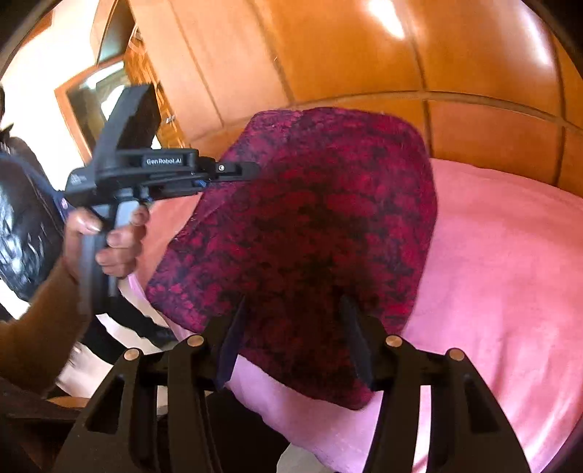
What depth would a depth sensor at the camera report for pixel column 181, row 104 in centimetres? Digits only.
87.6
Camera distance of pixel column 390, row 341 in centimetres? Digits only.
7.2
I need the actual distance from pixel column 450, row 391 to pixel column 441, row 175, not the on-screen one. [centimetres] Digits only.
39.0
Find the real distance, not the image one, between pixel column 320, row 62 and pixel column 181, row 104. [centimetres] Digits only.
79.6
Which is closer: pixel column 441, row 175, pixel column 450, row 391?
pixel column 450, row 391
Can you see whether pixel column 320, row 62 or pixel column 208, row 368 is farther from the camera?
pixel column 320, row 62
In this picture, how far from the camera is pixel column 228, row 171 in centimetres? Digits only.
16.5
